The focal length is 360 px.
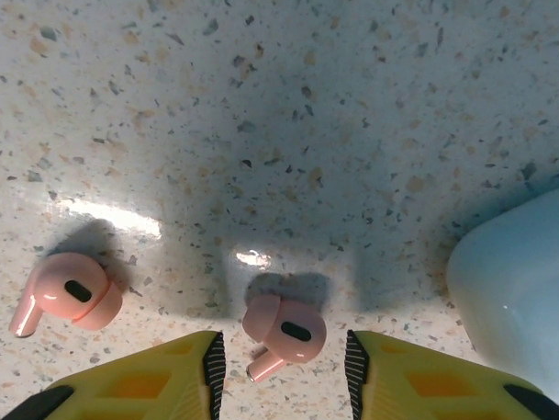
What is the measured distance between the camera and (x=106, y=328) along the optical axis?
0.337 ft

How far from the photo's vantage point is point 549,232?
75mm

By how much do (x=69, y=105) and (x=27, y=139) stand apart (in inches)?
0.52

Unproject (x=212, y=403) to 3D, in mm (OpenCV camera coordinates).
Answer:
(-15, 44, 81)

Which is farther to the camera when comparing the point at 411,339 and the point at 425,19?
the point at 411,339

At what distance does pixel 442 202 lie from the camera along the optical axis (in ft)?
0.290

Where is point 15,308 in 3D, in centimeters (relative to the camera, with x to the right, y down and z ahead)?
(-7.4, 2.7, 9.9)

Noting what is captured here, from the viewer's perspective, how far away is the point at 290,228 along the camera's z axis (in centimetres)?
9.0

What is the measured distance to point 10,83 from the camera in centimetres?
7.4

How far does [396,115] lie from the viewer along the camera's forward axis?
3.11 inches

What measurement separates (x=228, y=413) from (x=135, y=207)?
0.258ft

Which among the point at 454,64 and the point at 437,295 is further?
the point at 437,295

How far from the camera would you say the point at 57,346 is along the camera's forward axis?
105mm

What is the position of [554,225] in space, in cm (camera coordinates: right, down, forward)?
(5.8, 0.3, 7.5)

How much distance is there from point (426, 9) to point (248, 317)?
8.0 cm

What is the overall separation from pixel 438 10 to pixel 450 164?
0.033 meters

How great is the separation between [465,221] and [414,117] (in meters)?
0.031

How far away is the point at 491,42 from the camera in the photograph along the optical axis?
7.3 centimetres

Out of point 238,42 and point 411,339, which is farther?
point 411,339

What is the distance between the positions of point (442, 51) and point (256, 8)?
39 mm

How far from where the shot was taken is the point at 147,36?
71 mm
